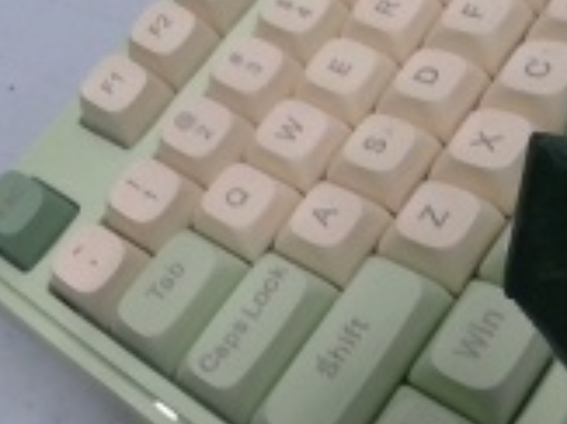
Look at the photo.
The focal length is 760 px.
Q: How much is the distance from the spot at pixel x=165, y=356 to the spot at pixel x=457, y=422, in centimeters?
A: 5.6 centimeters
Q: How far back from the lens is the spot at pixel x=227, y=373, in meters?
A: 0.137 meters
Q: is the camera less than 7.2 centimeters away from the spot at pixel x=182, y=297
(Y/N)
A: N
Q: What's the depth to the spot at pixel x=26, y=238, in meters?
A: 0.165 meters
